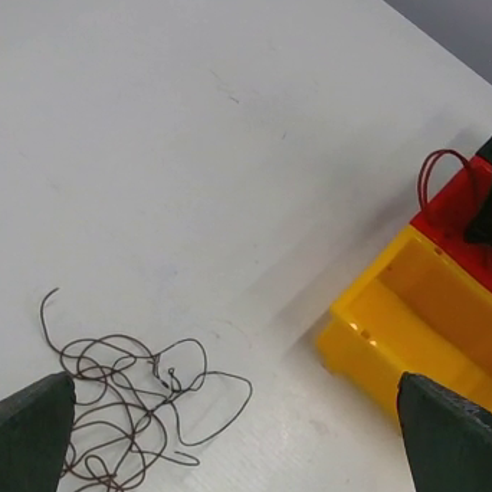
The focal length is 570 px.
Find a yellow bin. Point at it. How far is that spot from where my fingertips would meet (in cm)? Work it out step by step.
Where the fingertips would meet: at (234, 386), depth ≈ 14.9 cm
Yellow bin: at (417, 315), depth ≈ 53.6 cm
Ahead = object depth − fingertip depth = 53.6 − 14.9 = 38.7 cm
Right of the fingertips ≈ 17.0 cm
Down from the fingertips ≈ -2.2 cm
Distance = √(ahead² + right² + down²) = √(38.7² + 17.0² + (-2.2)²) = 42.3 cm
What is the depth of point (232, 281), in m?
0.515
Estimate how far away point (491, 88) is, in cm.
69.9
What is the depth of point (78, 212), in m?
0.514
